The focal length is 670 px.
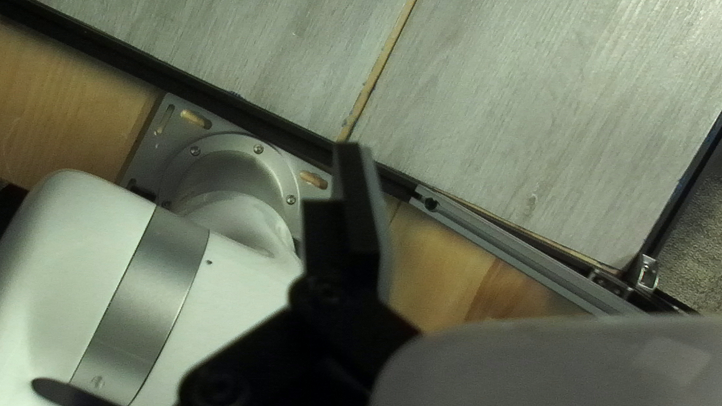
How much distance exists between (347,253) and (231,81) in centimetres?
49.4

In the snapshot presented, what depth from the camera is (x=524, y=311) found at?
2.203ft

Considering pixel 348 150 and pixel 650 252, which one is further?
pixel 650 252

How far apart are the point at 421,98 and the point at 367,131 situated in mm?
56

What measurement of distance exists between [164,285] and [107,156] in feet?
1.026

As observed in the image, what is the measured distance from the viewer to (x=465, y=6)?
594 millimetres

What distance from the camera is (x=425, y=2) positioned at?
1.926 feet

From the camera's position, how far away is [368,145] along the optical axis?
613mm

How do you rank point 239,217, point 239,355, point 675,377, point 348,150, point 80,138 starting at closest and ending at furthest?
point 675,377, point 239,355, point 348,150, point 239,217, point 80,138

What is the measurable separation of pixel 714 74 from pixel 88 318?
58.8 centimetres

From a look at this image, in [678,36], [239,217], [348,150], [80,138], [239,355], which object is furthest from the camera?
[678,36]

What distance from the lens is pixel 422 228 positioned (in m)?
0.635

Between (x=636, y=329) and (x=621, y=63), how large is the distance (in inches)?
23.55

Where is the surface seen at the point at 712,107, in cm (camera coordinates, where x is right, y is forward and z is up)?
(32.2, 65.5, 8.9)

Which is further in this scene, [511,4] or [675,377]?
[511,4]

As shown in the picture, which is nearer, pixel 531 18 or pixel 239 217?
pixel 239 217

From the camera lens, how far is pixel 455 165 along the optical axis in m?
0.631

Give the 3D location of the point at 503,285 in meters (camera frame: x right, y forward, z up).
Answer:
(0.134, 0.661, -0.078)

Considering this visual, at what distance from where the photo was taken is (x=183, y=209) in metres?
0.329

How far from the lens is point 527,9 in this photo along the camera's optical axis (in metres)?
0.603

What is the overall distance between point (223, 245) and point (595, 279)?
1.480ft

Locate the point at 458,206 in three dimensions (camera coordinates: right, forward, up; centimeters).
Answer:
(8.5, 60.7, -0.2)

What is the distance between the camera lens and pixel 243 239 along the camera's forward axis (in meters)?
0.342
